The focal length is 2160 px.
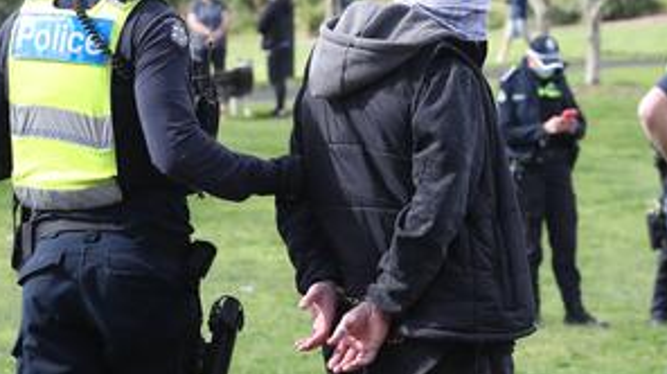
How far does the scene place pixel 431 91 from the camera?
559 centimetres

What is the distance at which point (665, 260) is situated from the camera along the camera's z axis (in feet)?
50.5

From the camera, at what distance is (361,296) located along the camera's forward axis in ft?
18.9

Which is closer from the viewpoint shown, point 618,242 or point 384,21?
point 384,21

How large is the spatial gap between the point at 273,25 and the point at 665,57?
1676 centimetres

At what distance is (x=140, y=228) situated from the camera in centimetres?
585

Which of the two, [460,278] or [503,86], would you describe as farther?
[503,86]

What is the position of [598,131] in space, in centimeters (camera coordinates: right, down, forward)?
(382, -80, 3107)

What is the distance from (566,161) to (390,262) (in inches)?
403

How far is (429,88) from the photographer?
5598 mm

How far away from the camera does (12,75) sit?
6.05 metres

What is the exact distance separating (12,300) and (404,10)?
10879mm

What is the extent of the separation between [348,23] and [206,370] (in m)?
1.05

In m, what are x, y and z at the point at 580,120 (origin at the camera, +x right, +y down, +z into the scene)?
(1.78, -0.48, 15.49)

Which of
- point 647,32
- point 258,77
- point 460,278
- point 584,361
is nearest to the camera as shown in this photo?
point 460,278

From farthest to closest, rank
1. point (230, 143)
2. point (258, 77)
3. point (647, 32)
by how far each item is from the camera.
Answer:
point (647, 32) → point (258, 77) → point (230, 143)

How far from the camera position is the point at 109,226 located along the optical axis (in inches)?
230

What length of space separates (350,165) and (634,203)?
1935cm

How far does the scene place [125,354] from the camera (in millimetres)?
5848

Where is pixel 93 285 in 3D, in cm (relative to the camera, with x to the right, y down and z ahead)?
(-64, 26, 577)

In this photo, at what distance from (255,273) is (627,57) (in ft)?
92.2

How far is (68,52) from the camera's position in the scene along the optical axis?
586 centimetres

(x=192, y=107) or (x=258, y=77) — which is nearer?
(x=192, y=107)
